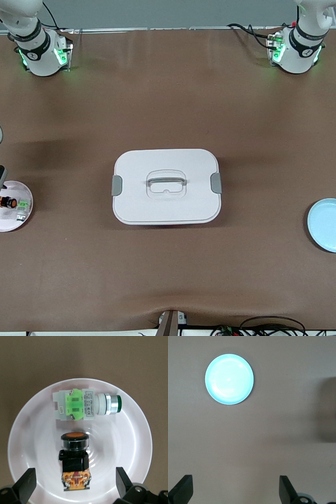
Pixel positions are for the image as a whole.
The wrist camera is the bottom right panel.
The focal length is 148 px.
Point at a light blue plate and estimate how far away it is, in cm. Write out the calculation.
Location: (229, 379)
Opposite edges: (229, 353), (229, 404)
Apparent size = 404 − 353 = 51 px
Real size ≈ 18.7 cm
Distance from the camera = focal length × real size / apparent size = 148 × 18.7 / 51 = 54.3 cm
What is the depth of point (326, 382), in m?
0.56
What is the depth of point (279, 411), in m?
0.58
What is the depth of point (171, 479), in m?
0.66
